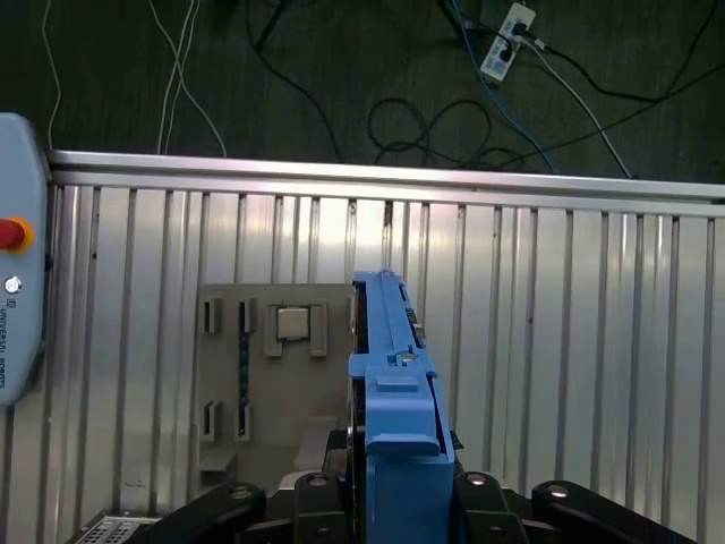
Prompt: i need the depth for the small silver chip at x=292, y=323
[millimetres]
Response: 470 millimetres

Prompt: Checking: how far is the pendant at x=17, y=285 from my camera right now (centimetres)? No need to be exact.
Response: 45 centimetres

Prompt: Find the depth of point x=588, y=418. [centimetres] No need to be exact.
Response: 49 centimetres

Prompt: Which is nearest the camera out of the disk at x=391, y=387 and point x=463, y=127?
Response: the disk at x=391, y=387

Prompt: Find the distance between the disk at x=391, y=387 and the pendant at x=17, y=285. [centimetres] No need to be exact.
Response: 48 centimetres

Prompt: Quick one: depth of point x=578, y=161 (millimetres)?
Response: 1360 millimetres

